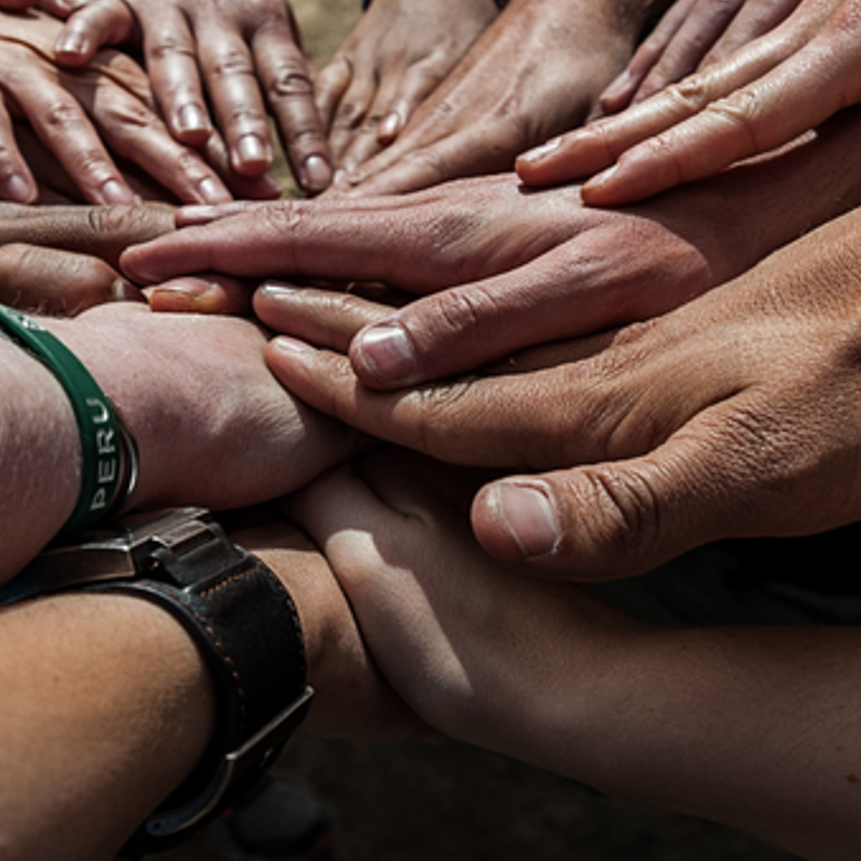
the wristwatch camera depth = 38.3cm.
